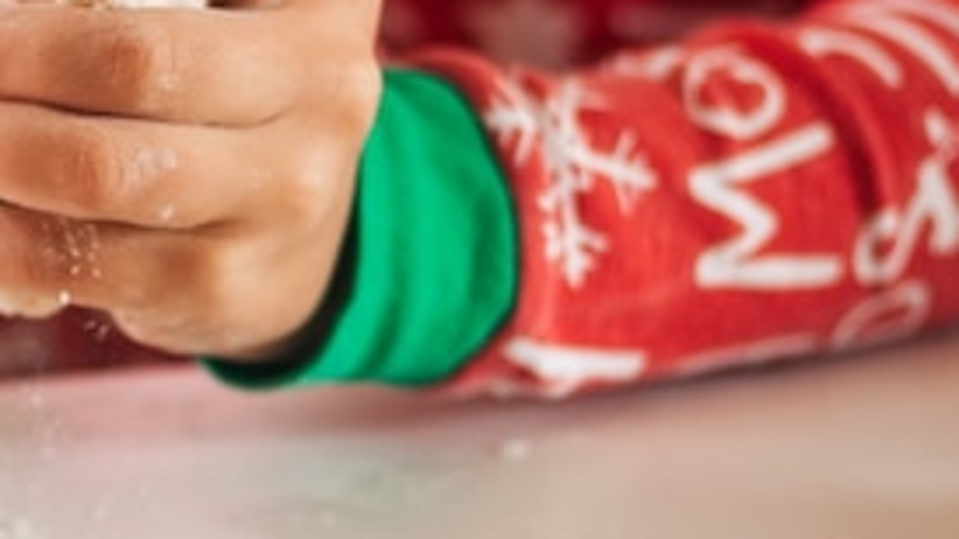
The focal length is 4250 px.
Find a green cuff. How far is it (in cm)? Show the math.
Location: (411, 250)
Opposite edges: (358, 379), (470, 106)
Span in the image = √((470 − 358)² + (379 − 106)²) = 295 px
Physical span ≈ 4.5 cm
Distance from the camera = focal length × physical span / span in the image = 4250 × 4.5 / 295 = 64.8 cm
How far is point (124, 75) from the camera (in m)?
0.574
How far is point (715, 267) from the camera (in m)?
0.674
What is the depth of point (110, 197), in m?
0.581
